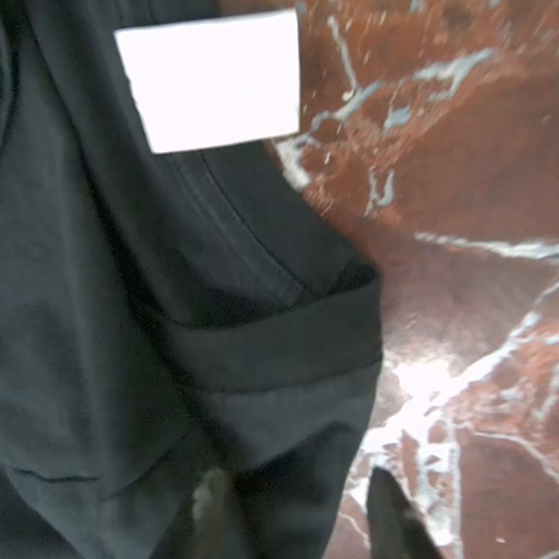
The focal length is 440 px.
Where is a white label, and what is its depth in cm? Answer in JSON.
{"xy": [213, 73], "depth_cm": 11.6}
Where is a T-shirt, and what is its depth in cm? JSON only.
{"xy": [10, 319], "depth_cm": 13.5}
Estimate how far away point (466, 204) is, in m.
0.129
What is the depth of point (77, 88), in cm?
12.3
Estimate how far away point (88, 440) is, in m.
0.137
